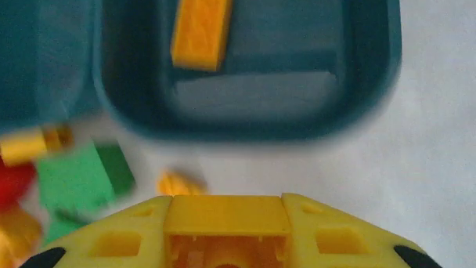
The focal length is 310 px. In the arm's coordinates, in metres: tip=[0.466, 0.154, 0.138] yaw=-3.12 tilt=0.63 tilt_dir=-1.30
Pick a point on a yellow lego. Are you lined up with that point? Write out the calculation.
Yellow lego: at (225, 214)
Spot straight below the gripper: (226, 213)
Offset right in the picture ≈ 0.004 m
Offset up in the picture ≈ 0.004 m
Picture right, in the arm's axes = (cos(yaw), sin(yaw)) = (cos(-3.12), sin(-3.12)) = (-1.000, -0.022)
Picture up, in the arm's axes = (-sin(yaw), cos(yaw)) = (0.022, -1.000)
Move = offset right × picture right + offset up × picture up = 0.004 × (-1.000, -0.022) + 0.004 × (0.022, -1.000) = (-0.004, -0.004) m
Goal = tip + move = (0.466, 0.154) + (-0.004, -0.004) = (0.462, 0.150) m
Length of the move = √((-0.004)² + (-0.004)²) = 0.006 m
Lined up (within 0.02 m)? 0.006 < 0.02, so yes
